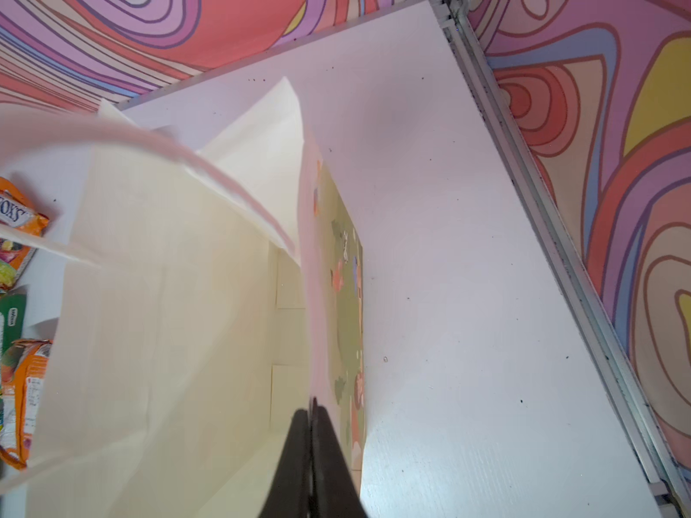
**Question:** What depth would a depth sensor at the camera report for the point at 44,226? (Unit: m)
**Answer:** About 0.38m.

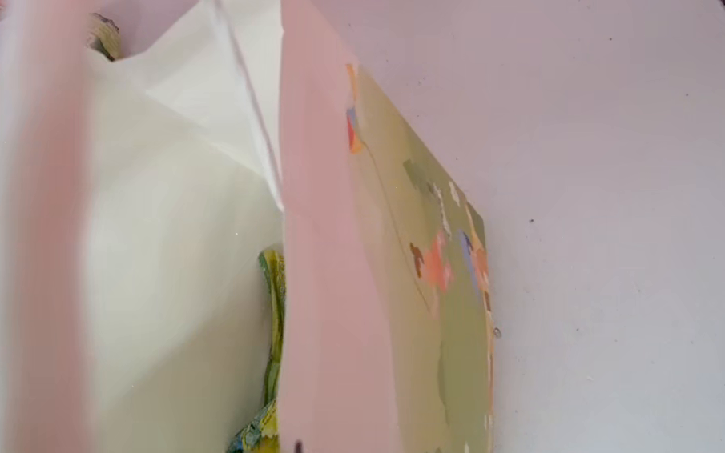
**Question:** What depth would a depth sensor at the camera report for the point at 722,39? (Unit: m)
**Answer:** About 0.38m.

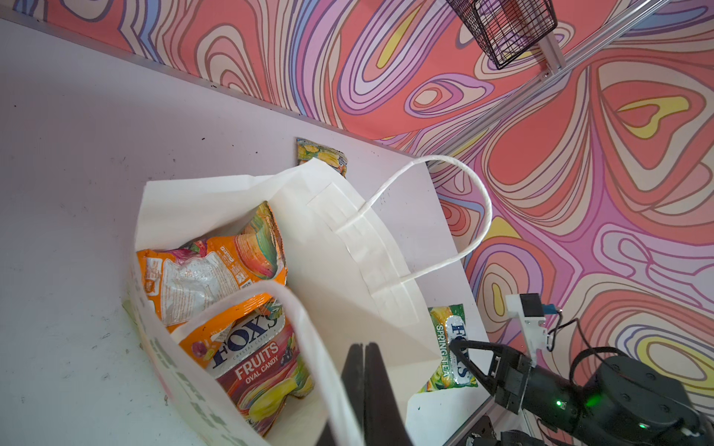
**Question:** What depth would a depth sensor at the camera report for the point at 402,49? (Unit: m)
**Answer:** About 0.57m.

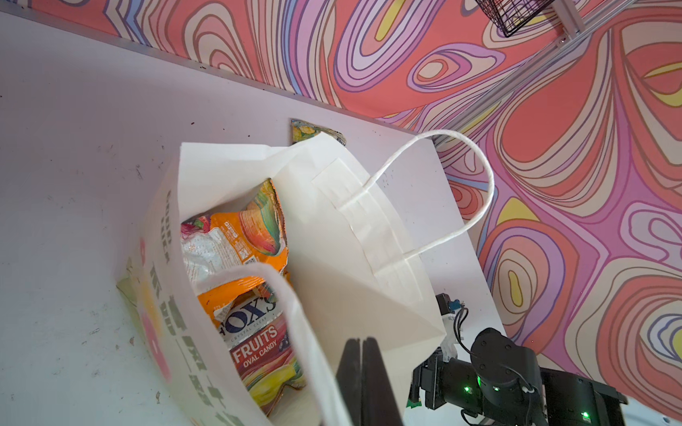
**Question:** What depth would a depth sensor at the camera report for the point at 110,10? (Unit: m)
**Answer:** About 0.43m.

